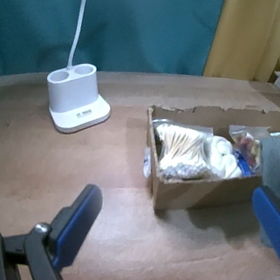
From the camera, how far is the round wooden table at (15, 171)? No need to be exact. Answer in a sentence.
The range from the camera to the round wooden table at (15, 171) is 0.25 m.
Which sits closer to the camera, the box at (203, 193) or the lit white desk lamp at (77, 106), in this frame? Answer in a sentence.
Between the lit white desk lamp at (77, 106) and the box at (203, 193), the nearer to the camera turns out to be the box.
Looking at this photo, what's the depth of point (120, 205)? No need to be exact. Answer in a sentence.
Point (120, 205) has a depth from the camera of 0.22 m.
Between point (137, 197) and point (61, 65), what's closest to the camera? Answer in a sentence.
In the depth comparison of point (137, 197) and point (61, 65), the closer one is point (137, 197).
Point (173, 243) — depth? No need to be exact. Answer in a sentence.
The distance from the camera to point (173, 243) is 0.19 m.
